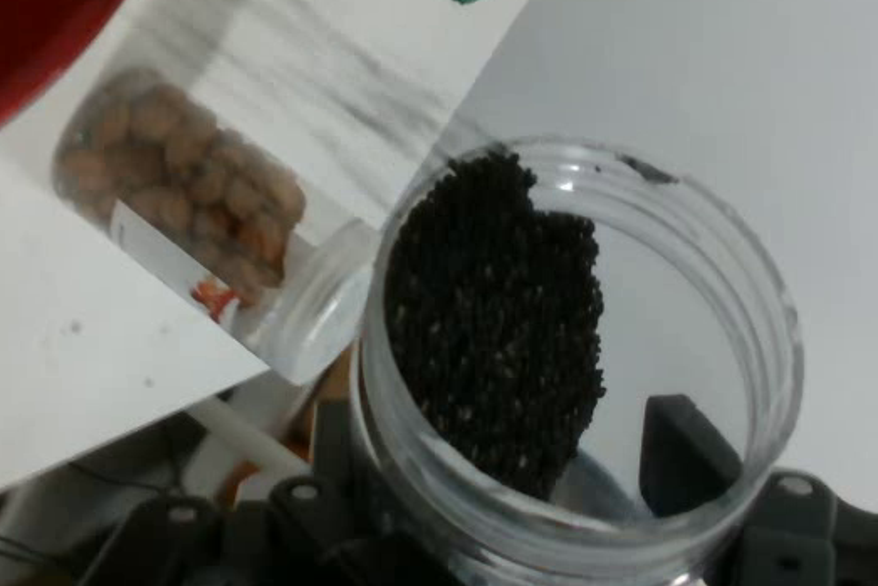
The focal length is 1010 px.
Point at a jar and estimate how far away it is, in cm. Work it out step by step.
Location: (185, 193)
Opposite edges: (169, 285), (267, 154)
Span in the image = √((267 − 169)² + (285 − 154)²) = 164 px
Actual span ≈ 6.0 cm
Depth = focal length × actual span ÷ span in the image = 1010 × 6.0 ÷ 164 = 37.0 cm
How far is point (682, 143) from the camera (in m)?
0.958
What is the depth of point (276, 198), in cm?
36.3
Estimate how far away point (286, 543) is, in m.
0.134
